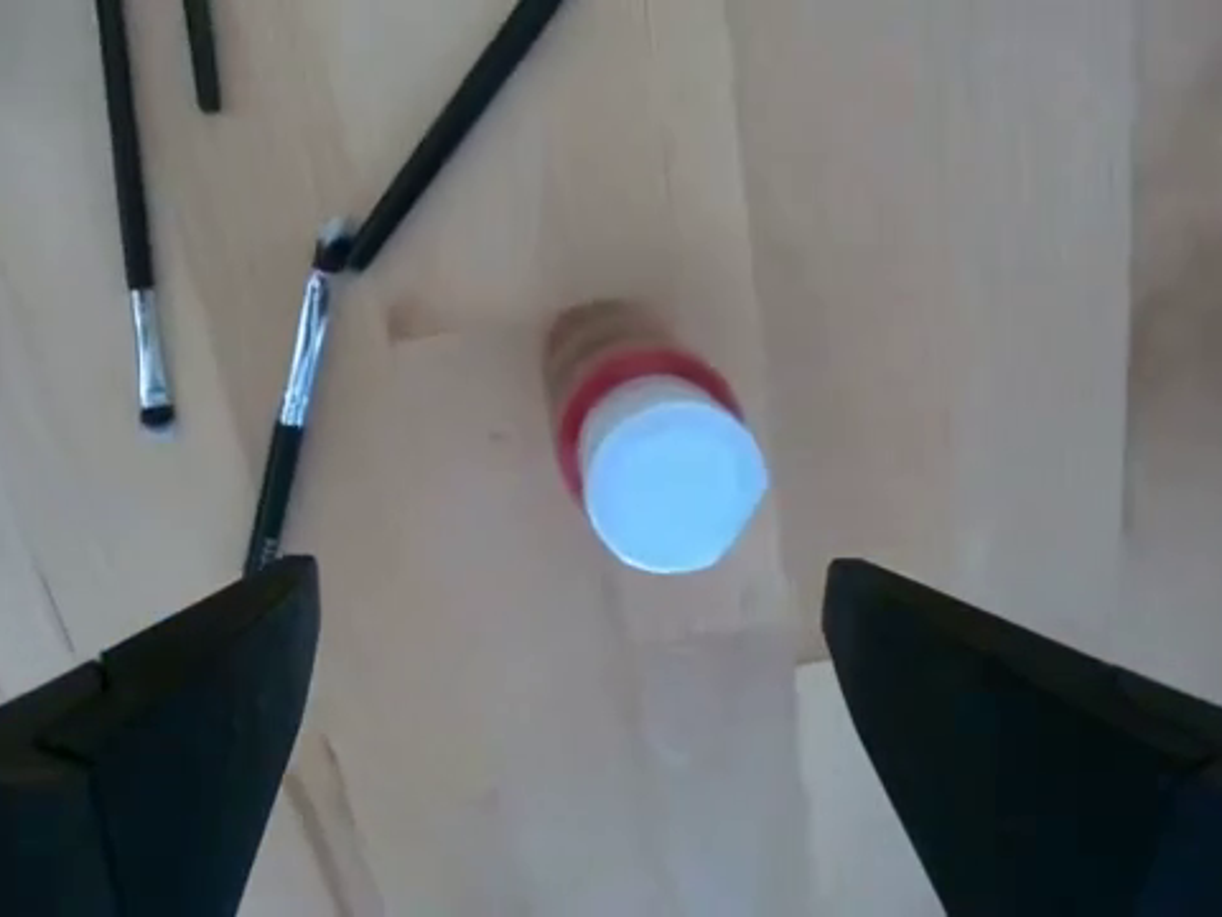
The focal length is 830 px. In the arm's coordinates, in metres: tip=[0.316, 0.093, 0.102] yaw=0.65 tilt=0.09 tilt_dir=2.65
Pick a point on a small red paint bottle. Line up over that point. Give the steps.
Small red paint bottle: pixel (665, 475)
Going straight down, the gripper lands at: (578, 546)
Offset right in the picture ≈ 0.013 m
Offset up in the picture ≈ 0.012 m
Picture right, in the arm's axes = (cos(yaw), sin(yaw)) = (cos(0.65), sin(0.65)) = (0.796, 0.605)
Picture up, in the arm's axes = (-sin(yaw), cos(yaw)) = (-0.605, 0.796)
Move = offset right · picture right + offset up · picture up = 0.013 · (0.796, 0.605) + 0.012 · (-0.605, 0.796) = (0.003, 0.017) m
New position = tip + move = (0.316, 0.093) + (0.003, 0.017) = (0.319, 0.110) m
Distance to move = √(0.003² + 0.017²) = 0.017 m
Lined up already (within 0.02 m)? 0.017 < 0.02, so yes
